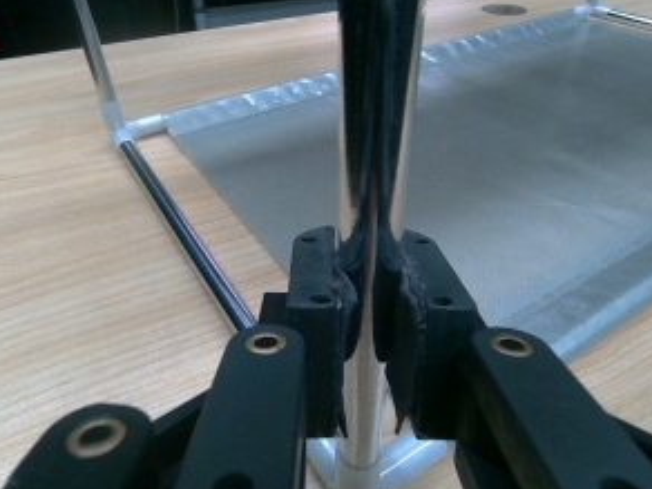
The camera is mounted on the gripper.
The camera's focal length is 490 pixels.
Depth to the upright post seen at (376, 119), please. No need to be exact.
7 cm
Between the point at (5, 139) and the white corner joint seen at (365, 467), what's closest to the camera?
the white corner joint seen at (365, 467)
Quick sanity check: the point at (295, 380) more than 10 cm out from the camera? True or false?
false
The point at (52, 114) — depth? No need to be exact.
35 cm
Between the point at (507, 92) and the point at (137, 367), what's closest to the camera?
the point at (137, 367)
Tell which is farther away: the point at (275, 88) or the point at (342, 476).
the point at (275, 88)
